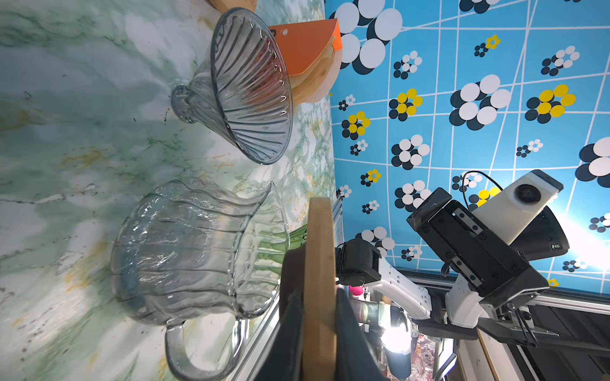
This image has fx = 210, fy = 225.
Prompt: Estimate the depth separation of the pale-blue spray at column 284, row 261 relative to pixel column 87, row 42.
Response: I can't tell, because I don't see any pale-blue spray.

Prompt: At which pixel can you see an orange card, and how far away, in cm?
Response: column 307, row 43, 27.7 cm

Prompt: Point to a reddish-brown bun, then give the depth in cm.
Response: I don't see the reddish-brown bun anywhere in the frame.

